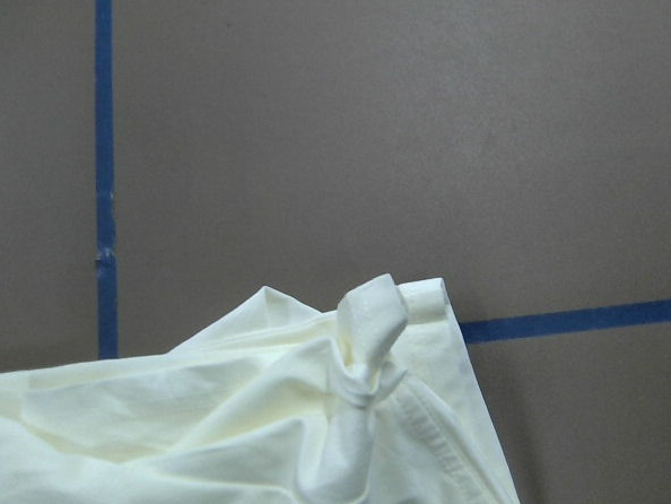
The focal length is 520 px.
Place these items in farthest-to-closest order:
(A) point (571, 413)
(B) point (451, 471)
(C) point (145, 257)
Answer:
(C) point (145, 257)
(A) point (571, 413)
(B) point (451, 471)

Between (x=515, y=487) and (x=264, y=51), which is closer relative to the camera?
(x=515, y=487)

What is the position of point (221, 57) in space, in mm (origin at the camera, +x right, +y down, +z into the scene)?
(-63, -109, 289)

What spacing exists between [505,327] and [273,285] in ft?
0.368

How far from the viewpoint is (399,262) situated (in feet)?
0.842

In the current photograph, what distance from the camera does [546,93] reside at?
271mm

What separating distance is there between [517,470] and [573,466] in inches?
0.95

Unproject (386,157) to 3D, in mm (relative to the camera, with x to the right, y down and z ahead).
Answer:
(26, -49, 269)

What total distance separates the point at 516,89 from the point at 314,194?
4.69 inches

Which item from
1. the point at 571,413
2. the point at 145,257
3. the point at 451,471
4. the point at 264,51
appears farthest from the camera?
the point at 264,51

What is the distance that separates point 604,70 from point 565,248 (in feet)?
0.324

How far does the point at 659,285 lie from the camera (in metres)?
0.246

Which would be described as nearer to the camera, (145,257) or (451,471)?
(451,471)

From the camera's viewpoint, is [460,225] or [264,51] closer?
[460,225]

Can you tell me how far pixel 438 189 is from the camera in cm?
26.3

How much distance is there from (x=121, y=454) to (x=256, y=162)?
151 millimetres

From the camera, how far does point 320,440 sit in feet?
0.672

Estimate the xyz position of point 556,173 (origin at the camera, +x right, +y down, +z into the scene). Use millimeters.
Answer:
(110, -39, 261)

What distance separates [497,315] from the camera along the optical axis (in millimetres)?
248

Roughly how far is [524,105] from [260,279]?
0.533ft

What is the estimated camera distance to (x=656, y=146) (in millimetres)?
261

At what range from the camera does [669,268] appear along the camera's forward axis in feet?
0.811

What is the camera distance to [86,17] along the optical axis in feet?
0.987
